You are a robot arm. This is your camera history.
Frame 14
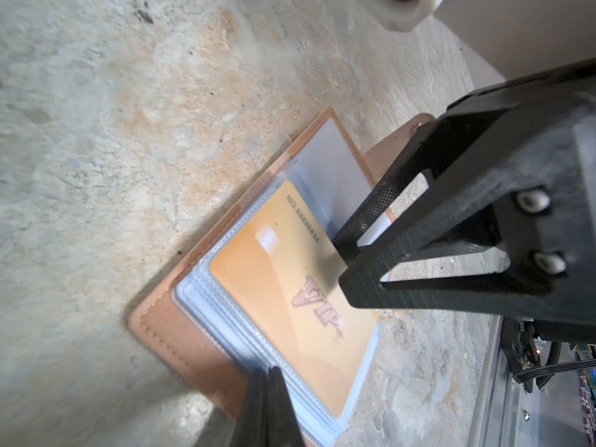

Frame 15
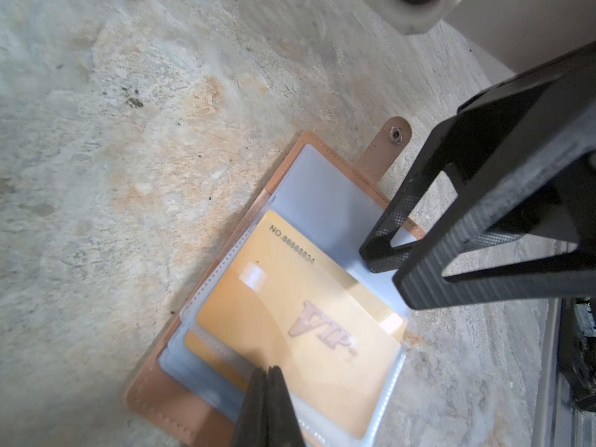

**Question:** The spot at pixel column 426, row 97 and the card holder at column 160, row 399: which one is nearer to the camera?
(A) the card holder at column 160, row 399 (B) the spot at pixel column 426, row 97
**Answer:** (A) the card holder at column 160, row 399

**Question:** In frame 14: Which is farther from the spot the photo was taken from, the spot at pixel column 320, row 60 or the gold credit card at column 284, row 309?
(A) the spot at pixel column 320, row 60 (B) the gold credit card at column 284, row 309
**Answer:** (A) the spot at pixel column 320, row 60

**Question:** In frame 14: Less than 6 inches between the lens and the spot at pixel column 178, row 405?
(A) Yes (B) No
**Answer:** (A) Yes

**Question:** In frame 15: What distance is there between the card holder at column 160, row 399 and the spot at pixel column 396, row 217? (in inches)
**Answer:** 5 inches

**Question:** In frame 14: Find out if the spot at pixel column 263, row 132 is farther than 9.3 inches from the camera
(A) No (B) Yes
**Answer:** (A) No

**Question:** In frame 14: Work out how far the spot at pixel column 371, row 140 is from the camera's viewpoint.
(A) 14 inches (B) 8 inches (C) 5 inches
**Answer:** (B) 8 inches

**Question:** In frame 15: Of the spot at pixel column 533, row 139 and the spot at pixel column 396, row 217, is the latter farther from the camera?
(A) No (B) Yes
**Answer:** (B) Yes

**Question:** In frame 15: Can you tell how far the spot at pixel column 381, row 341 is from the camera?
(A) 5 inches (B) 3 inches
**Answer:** (A) 5 inches

